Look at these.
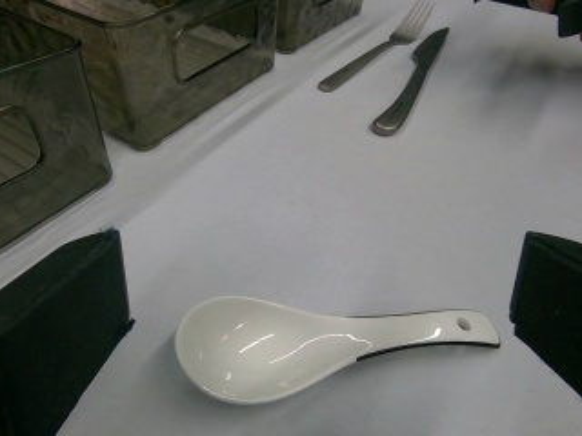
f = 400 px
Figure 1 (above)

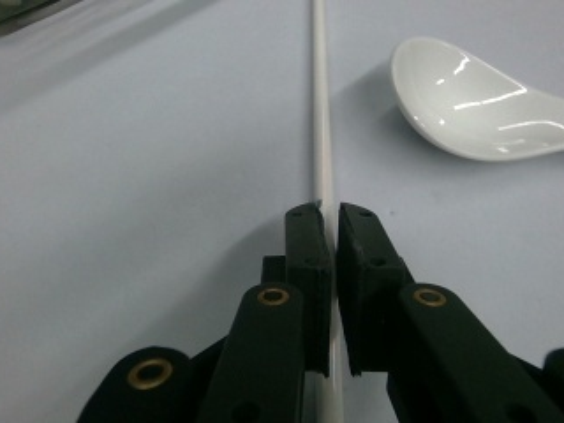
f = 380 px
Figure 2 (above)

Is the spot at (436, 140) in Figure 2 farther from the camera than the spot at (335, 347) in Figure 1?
No
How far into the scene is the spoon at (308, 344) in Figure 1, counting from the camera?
About 15.9 cm
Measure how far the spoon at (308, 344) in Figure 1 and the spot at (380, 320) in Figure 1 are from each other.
About 3.2 cm
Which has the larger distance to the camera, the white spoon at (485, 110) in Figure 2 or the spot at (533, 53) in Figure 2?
The spot at (533, 53) in Figure 2
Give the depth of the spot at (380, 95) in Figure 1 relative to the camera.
About 31.8 cm
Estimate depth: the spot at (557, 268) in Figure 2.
About 11.9 cm
